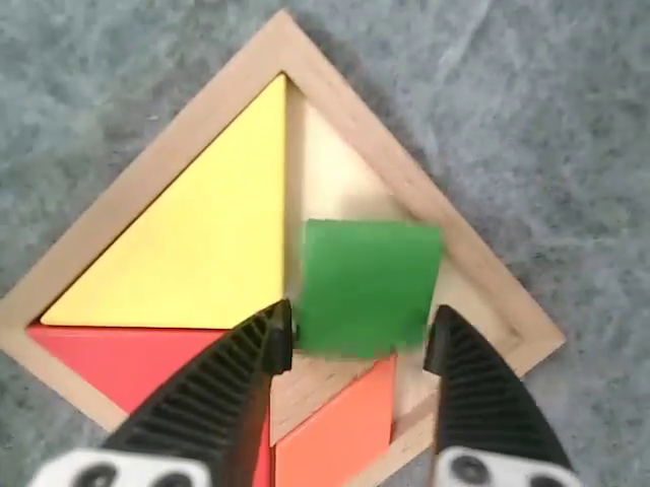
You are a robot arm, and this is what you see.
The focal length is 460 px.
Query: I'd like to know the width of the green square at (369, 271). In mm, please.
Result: 33 millimeters, roughly.
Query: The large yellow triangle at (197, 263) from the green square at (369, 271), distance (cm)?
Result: Around 5.0 centimeters.
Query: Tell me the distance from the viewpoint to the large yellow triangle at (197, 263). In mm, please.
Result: Close to 133 millimeters.
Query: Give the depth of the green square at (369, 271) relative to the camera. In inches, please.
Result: It's about 4.6 inches away.
